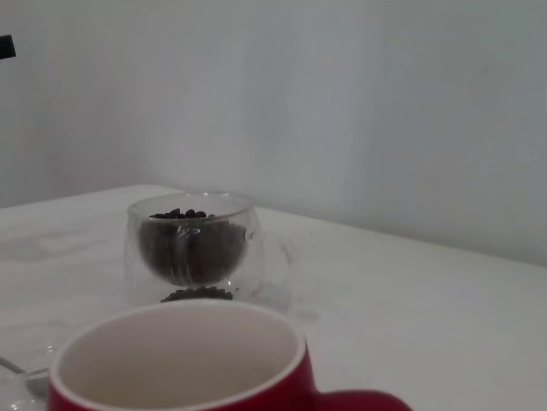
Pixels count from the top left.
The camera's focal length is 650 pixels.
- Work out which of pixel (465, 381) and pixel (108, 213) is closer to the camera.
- Pixel (465, 381)
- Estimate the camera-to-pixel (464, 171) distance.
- 0.557 m
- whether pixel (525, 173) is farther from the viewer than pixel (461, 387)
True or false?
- True
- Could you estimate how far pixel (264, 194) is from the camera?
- 0.731 m
